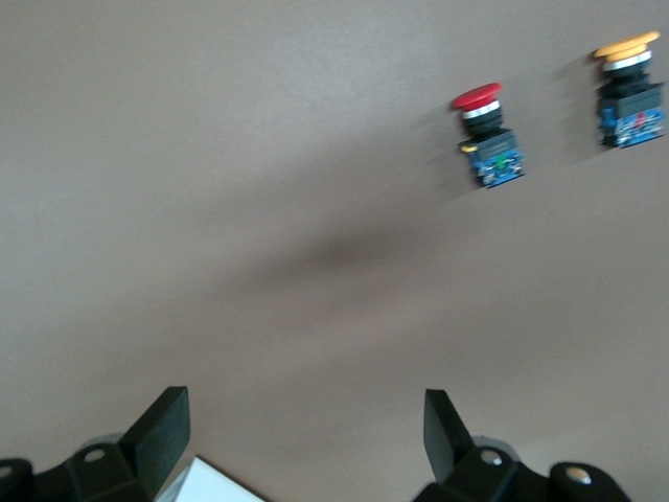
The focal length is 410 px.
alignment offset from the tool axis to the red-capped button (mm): right 121, up 161
